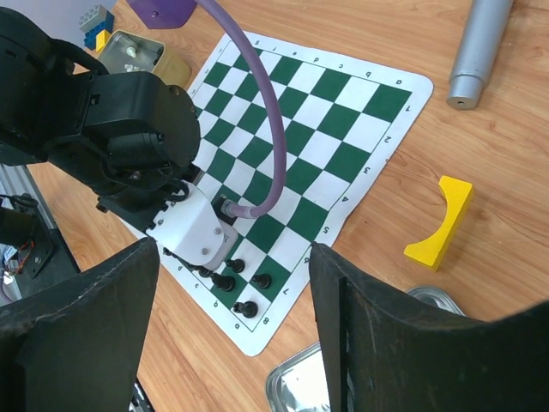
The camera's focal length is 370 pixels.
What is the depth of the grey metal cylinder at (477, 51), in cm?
31.0
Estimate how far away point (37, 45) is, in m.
0.226
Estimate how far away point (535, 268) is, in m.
0.275
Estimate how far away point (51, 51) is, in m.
0.236
